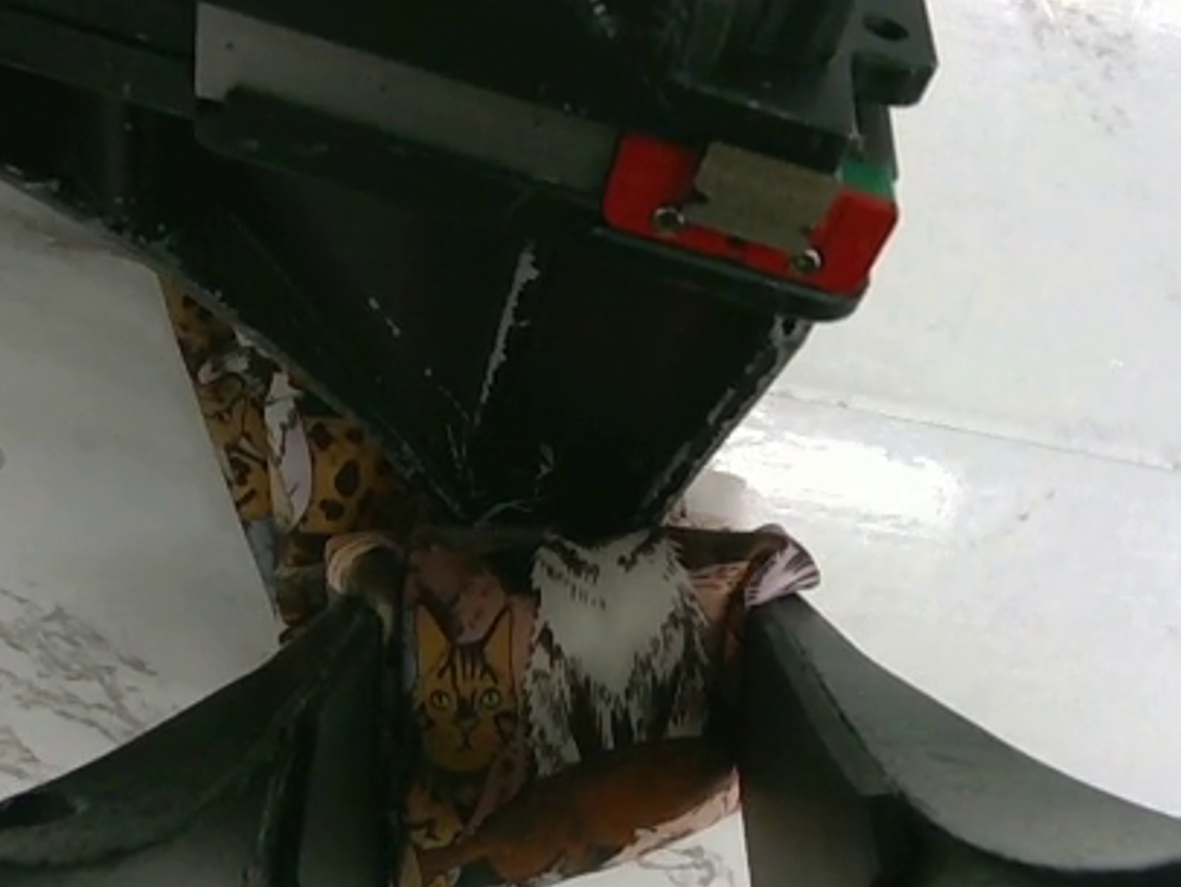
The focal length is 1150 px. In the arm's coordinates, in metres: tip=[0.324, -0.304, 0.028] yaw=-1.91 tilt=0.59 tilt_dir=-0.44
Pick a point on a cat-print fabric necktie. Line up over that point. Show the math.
Cat-print fabric necktie: pixel (568, 687)
Spot straight below the gripper: (568, 590)
Gap right in the image ≈ -0.002 m
Gap up in the image ≈ 0.002 m
Image right, in the arm's axes = (cos(yaw), sin(yaw)) = (cos(-1.91), sin(-1.91)) = (-0.333, -0.943)
Image up, in the arm's axes = (-sin(yaw), cos(yaw)) = (0.943, -0.333)
Move = gap right × image right + gap up × image up = -0.002 × (-0.333, -0.943) + 0.002 × (0.943, -0.333) = (0.003, 0.001) m
Target = tip + move = (0.324, -0.304) + (0.003, 0.001) = (0.327, -0.303) m
Length of the move = √(0.003² + 0.001²) = 0.003 m
Lined up before moving (within 0.02 m)? 0.003 < 0.02, so yes
